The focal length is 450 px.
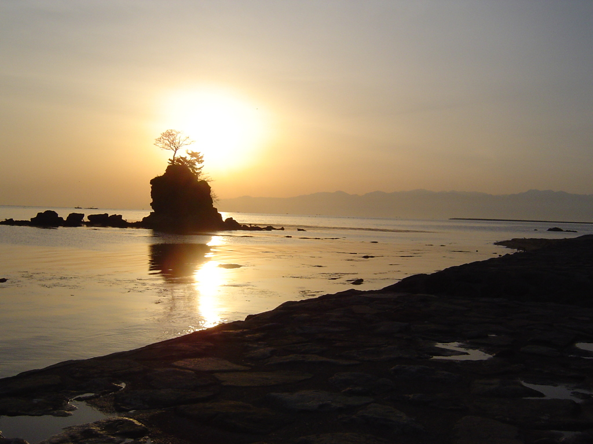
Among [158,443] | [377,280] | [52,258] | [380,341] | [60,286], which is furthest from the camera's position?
[52,258]

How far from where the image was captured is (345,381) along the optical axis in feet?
14.1

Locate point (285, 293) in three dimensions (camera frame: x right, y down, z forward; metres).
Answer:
(-0.32, 2.03, 12.67)

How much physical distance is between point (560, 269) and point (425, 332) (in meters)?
6.34

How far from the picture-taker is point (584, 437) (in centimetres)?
308

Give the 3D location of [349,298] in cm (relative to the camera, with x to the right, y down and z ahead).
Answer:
(103, 148, 866)

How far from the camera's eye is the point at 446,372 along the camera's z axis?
14.9ft

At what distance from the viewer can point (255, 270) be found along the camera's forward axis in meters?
18.0

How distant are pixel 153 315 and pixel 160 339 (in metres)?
1.99

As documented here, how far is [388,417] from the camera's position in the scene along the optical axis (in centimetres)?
345

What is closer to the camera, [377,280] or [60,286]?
[60,286]

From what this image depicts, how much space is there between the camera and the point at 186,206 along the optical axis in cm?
7369

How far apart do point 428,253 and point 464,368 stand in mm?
26456

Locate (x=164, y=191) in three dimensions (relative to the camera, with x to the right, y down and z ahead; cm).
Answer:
(-2176, -512, 7388)

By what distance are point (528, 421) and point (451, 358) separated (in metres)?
1.67

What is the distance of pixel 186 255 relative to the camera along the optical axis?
24984 mm

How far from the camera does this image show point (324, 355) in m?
5.20

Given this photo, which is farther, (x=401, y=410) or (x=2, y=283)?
(x=2, y=283)

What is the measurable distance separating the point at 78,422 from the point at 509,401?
352cm

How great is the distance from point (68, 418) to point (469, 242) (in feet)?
152

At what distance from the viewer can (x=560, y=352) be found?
528cm

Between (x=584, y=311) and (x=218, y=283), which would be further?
(x=218, y=283)

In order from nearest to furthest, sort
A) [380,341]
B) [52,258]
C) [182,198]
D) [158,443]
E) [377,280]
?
1. [158,443]
2. [380,341]
3. [377,280]
4. [52,258]
5. [182,198]
